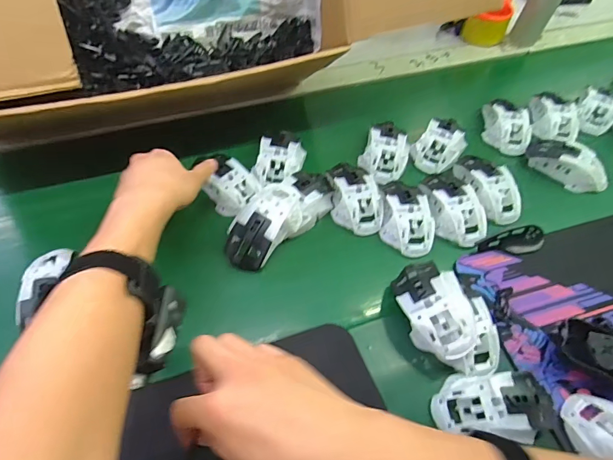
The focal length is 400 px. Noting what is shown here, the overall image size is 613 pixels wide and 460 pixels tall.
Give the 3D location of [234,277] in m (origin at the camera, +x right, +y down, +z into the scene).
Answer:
(-0.087, 0.059, 0.466)

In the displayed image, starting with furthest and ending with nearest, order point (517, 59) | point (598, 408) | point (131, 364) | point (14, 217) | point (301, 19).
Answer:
point (517, 59)
point (301, 19)
point (14, 217)
point (598, 408)
point (131, 364)

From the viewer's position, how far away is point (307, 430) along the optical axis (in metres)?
0.230

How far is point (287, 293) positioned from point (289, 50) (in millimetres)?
356

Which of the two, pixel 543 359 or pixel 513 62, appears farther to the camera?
pixel 513 62

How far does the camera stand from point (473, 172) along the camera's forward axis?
1.897 ft

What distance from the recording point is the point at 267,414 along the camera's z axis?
0.767 feet

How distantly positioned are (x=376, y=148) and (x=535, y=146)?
0.834 ft

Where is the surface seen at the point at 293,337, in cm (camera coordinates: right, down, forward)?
(-1.5, 11.8, 42.4)

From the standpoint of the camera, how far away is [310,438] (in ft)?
0.747

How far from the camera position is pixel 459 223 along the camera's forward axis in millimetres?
521

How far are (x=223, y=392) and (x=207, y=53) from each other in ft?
1.514

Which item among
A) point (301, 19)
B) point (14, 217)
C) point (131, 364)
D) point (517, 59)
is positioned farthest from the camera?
point (517, 59)

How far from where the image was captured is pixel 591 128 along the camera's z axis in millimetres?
707

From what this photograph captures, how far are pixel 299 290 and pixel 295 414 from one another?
0.232 metres

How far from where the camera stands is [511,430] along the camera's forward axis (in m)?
0.369

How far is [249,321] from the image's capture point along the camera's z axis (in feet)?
1.435

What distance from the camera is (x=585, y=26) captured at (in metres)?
0.932

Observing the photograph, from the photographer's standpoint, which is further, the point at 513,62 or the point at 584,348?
the point at 513,62

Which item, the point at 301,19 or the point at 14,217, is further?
the point at 301,19

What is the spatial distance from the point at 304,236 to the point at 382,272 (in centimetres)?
10.6

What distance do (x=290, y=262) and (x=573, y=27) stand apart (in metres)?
0.891

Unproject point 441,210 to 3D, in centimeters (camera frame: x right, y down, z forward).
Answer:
(17.4, -2.3, 53.8)
